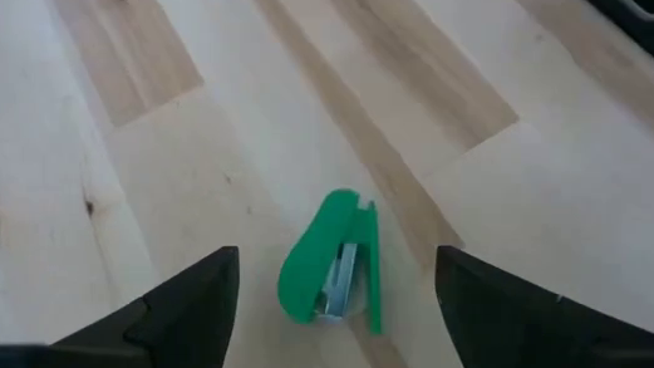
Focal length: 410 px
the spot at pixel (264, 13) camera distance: 6.4in
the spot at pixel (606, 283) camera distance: 4.8in
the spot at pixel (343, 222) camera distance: 4.5in
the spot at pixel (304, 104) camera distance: 5.8in
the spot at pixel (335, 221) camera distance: 4.5in
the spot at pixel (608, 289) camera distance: 4.8in
